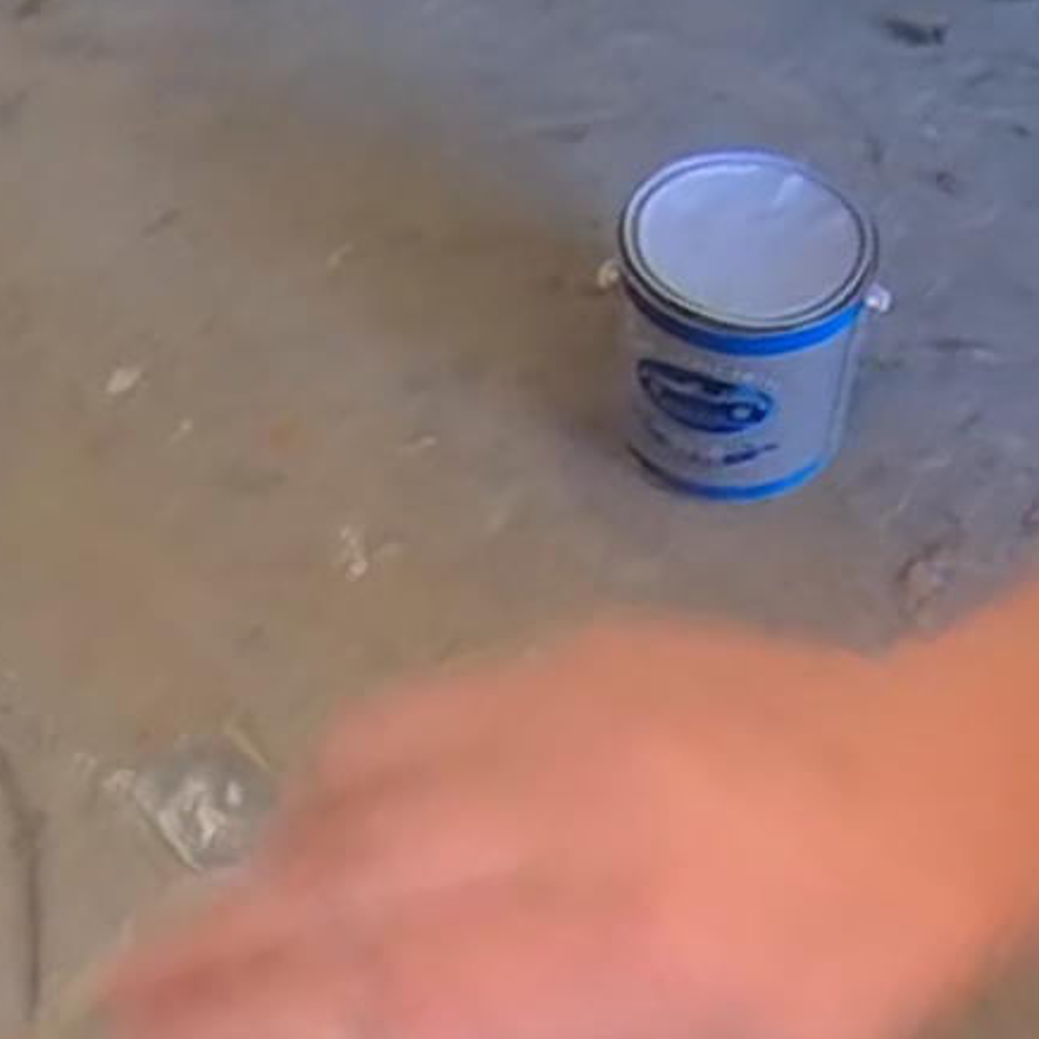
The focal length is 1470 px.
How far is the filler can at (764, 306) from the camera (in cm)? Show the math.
Edge pixels: (741, 150), (741, 503)
True span ~ 22.4 cm
Span in the image = 503 - 150 = 353 px
Depth = focal length * true span / span in the image = 1470 * 22.4 / 353 = 93.3 cm
